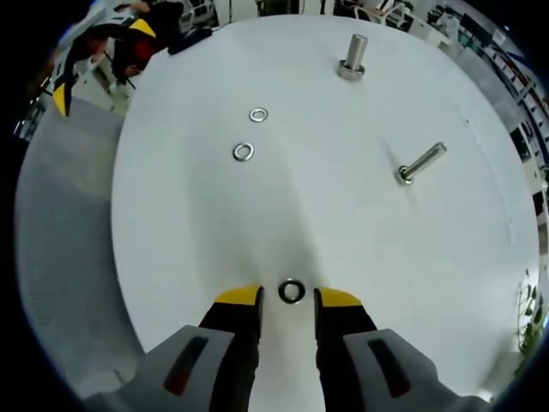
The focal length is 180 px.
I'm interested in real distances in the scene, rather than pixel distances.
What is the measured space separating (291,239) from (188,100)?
0.207 meters

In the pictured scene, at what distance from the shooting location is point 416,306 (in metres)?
0.114

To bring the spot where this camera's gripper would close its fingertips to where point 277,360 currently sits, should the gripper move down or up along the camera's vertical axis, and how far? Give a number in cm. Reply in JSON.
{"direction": "down", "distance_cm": 5.9}

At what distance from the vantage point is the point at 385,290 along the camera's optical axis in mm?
121

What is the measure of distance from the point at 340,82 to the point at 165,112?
0.745 feet

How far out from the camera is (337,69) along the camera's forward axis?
19.0 cm

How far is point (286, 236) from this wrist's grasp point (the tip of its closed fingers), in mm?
43

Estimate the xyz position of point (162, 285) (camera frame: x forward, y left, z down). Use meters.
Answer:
(0.125, 0.104, 0.066)

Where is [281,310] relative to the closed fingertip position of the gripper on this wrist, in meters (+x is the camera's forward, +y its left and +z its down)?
(-0.005, 0.004, 0.012)

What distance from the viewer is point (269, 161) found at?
0.151m

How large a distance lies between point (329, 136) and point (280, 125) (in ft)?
0.158

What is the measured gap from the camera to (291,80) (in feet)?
0.593

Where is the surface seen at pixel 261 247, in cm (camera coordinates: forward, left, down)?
(13.3, 1.5, 2.8)

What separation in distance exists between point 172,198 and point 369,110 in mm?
225

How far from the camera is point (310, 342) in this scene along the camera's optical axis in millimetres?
113

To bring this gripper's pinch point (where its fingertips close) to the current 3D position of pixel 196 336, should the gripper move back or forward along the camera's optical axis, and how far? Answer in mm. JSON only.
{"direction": "back", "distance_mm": 73}

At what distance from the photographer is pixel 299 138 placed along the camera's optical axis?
0.514 feet

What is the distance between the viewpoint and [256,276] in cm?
12.7

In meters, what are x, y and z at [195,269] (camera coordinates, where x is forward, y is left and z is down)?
(0.129, 0.069, 0.048)

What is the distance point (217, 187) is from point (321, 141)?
0.101 m

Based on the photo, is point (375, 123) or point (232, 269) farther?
point (375, 123)

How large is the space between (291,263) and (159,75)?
373mm

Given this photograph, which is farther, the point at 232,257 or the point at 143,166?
the point at 143,166

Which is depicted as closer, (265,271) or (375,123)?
(265,271)

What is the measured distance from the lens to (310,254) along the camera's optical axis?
0.429 ft
